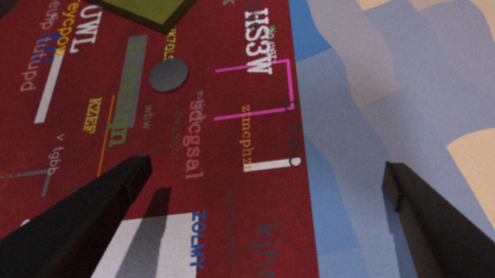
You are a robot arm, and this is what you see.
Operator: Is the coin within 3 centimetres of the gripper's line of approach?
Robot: No
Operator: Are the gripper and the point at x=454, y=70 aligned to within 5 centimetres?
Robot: No
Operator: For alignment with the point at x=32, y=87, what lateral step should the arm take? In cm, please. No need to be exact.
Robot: left: 13
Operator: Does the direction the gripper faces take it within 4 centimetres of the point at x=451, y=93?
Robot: No
